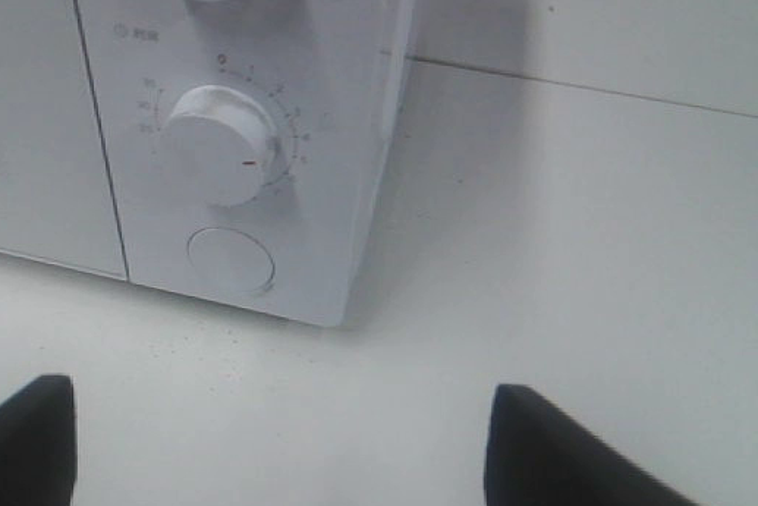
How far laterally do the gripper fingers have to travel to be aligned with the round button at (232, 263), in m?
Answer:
left 0.019 metres
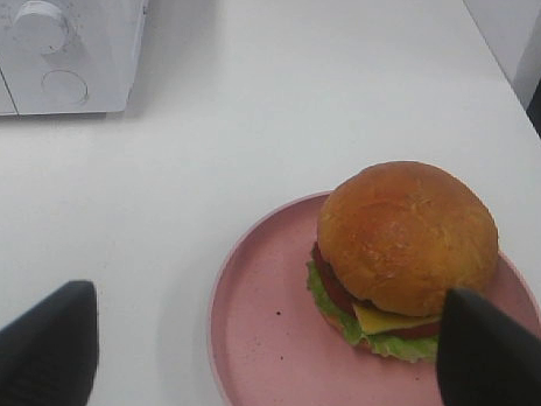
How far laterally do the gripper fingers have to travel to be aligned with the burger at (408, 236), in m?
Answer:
right 0.077 metres
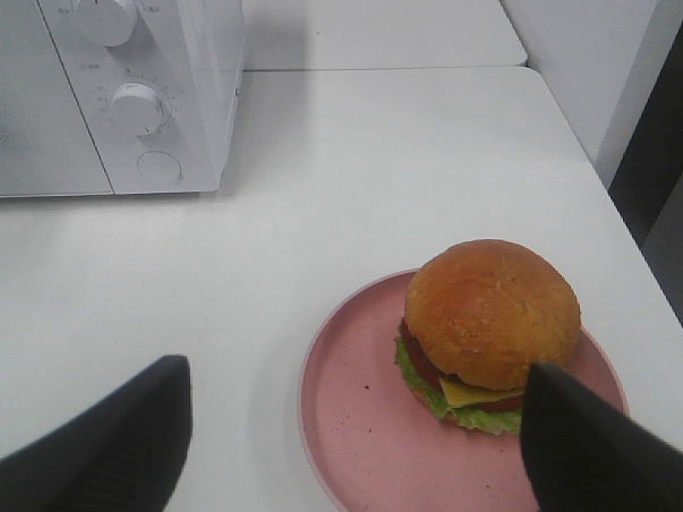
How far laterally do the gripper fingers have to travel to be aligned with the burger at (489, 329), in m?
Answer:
right 0.074 metres
